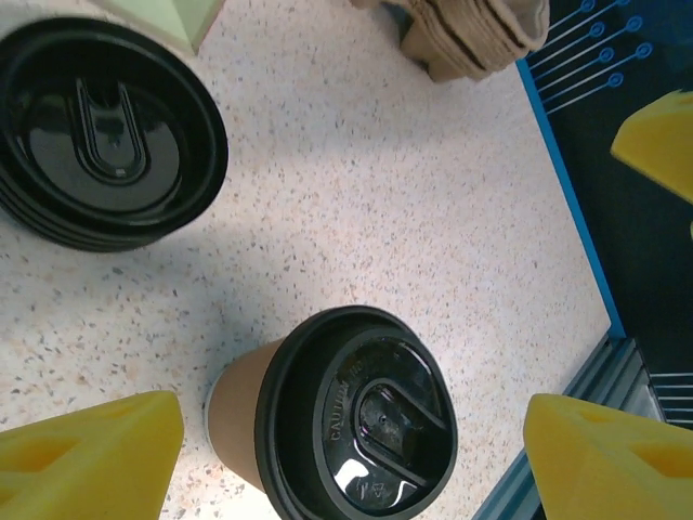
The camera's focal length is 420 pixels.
tool tip to the black lid located at (357, 430) along axis (cm): 3.6
fingertip aim correction toward the black lid located at (357, 430) (cm): 0.2 right / 4.6 down
